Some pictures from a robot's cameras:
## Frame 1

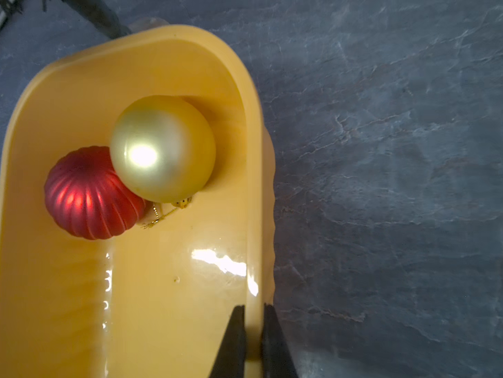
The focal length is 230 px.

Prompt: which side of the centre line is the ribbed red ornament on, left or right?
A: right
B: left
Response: B

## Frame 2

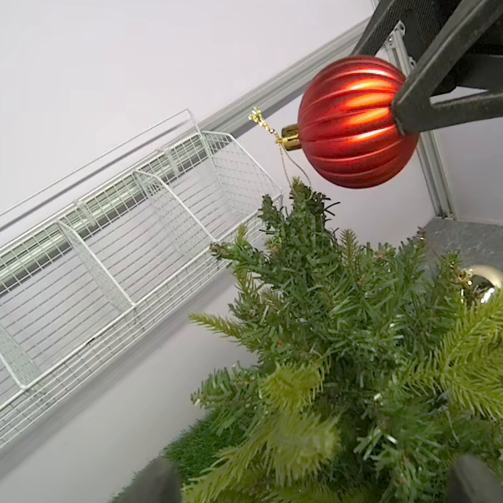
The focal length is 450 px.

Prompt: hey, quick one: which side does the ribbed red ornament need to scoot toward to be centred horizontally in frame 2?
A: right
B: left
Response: B

